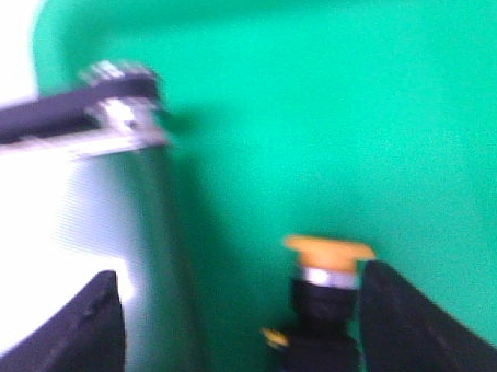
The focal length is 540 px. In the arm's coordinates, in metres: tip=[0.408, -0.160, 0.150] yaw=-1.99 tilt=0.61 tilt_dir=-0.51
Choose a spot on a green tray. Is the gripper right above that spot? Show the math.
Green tray: pixel (378, 85)
Where the gripper would land: (230, 301)
Gap right in the picture: about 0.074 m
Gap up in the picture: about 0.103 m
Picture right, in the arm's axes = (cos(yaw), sin(yaw)) = (cos(-1.99), sin(-1.99)) = (-0.407, -0.913)
Picture up, in the arm's axes = (-sin(yaw), cos(yaw)) = (0.913, -0.407)
Move = gap right * picture right + gap up * picture up = 0.074 * (-0.407, -0.913) + 0.103 * (0.913, -0.407) = (0.064, -0.109) m
Goal = tip + move = (0.408, -0.160) + (0.064, -0.109) = (0.472, -0.269) m
Length of the move = sqrt(0.064^2 + (-0.109)^2) = 0.126 m
Lined up (within 0.02 m)? 0.126 >= 0.02, so no
